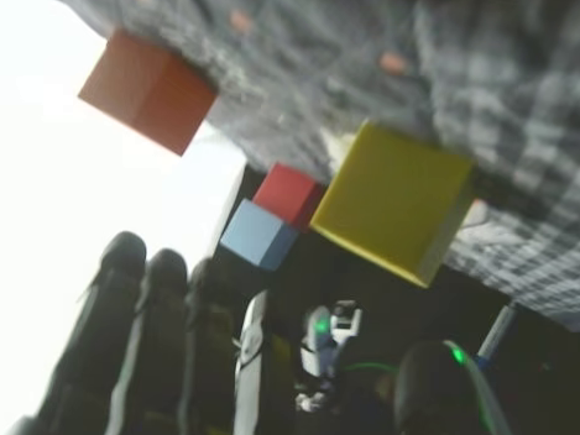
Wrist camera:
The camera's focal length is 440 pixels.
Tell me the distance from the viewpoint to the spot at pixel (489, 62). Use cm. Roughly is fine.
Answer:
about 12 centimeters
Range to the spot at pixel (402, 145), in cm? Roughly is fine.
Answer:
about 22 centimeters
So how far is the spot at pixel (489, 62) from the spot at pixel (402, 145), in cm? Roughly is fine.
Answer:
about 10 centimeters
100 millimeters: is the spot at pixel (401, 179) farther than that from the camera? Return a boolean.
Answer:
true
